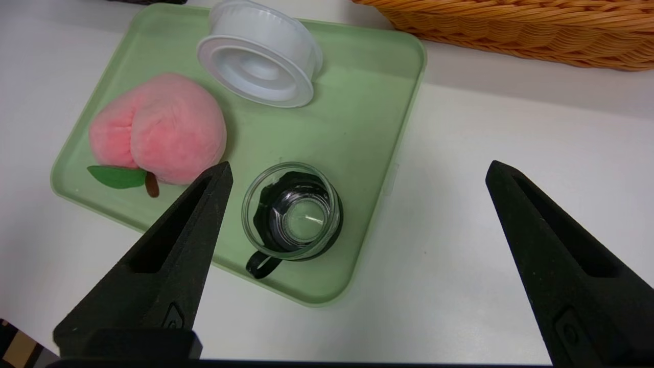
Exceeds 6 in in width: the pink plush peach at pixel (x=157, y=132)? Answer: No
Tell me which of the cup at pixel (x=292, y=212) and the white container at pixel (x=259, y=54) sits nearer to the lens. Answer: The white container
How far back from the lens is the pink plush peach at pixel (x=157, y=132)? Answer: About 10.5 in
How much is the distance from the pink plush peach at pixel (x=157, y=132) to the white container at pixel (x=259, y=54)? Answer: About 4.1 in
